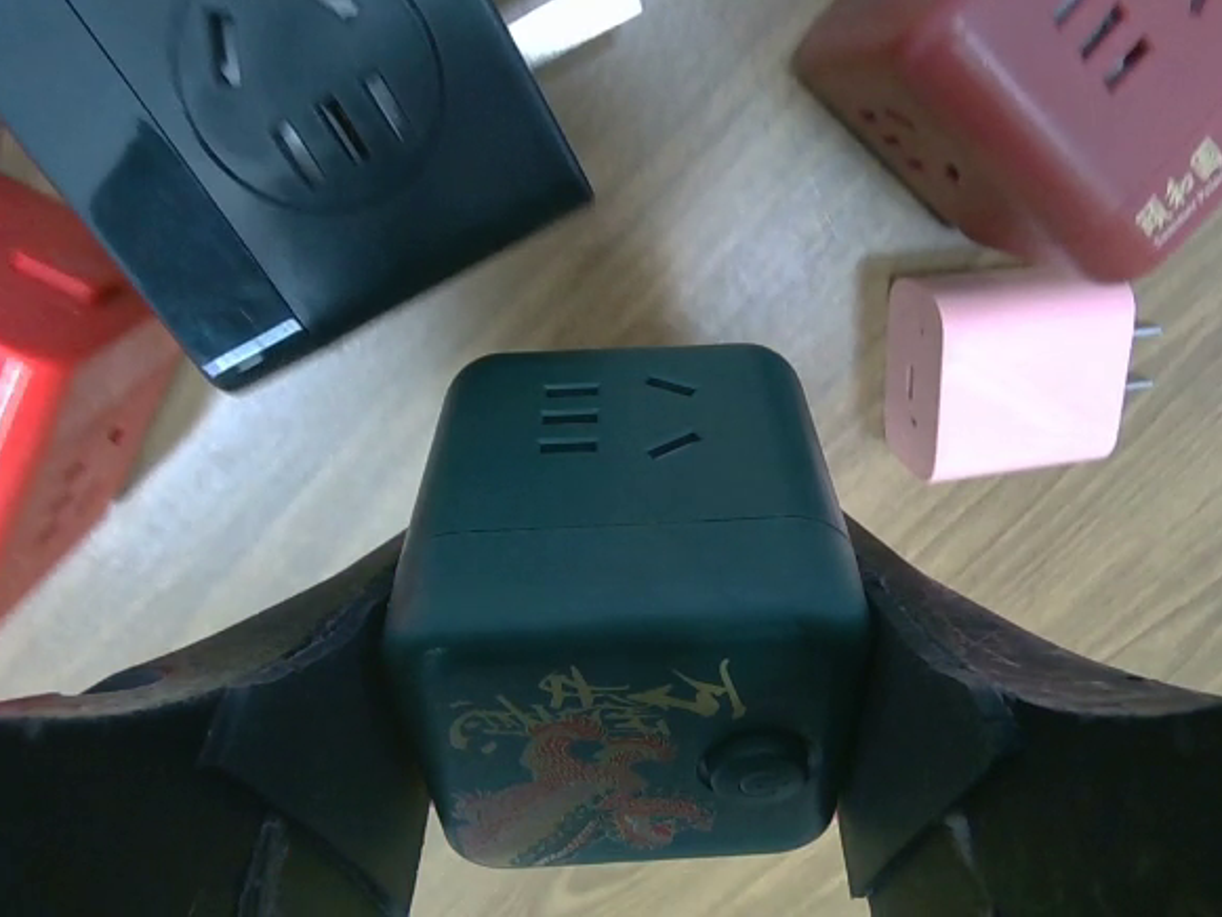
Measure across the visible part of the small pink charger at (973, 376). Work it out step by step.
True size ~ 5.0 cm
Opposite edges: (886, 376), (1128, 376)
Size in the image = 1128 - 886 = 242 px
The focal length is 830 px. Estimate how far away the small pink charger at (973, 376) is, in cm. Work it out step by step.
Depth = focal length * true size / size in the image = 830 * 5.0 / 242 = 17.1 cm
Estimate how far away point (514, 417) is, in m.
0.119
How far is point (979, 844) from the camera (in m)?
0.069
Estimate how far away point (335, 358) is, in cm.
17.1
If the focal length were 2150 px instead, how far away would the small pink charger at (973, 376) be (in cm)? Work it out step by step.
Depth = focal length * true size / size in the image = 2150 * 5.0 / 242 = 44.4 cm
